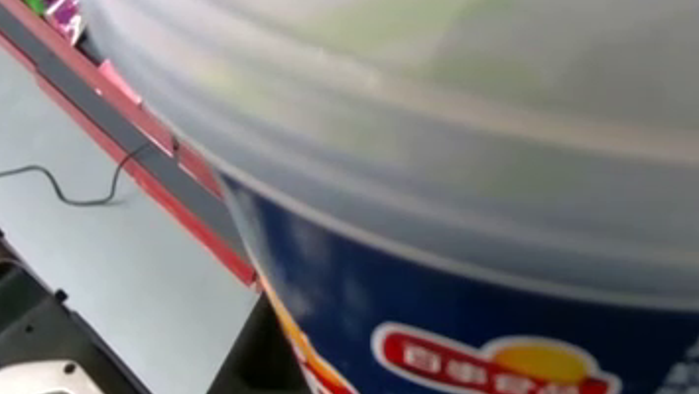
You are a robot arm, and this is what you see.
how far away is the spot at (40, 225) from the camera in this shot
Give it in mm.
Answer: 1455 millimeters
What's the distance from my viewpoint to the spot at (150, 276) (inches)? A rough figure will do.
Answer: 53 inches
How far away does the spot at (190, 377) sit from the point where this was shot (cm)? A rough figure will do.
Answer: 122 centimeters
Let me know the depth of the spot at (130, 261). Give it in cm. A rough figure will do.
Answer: 137 centimeters
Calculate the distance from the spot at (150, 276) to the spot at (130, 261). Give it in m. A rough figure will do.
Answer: 0.06 meters
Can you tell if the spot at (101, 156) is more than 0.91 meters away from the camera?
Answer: yes
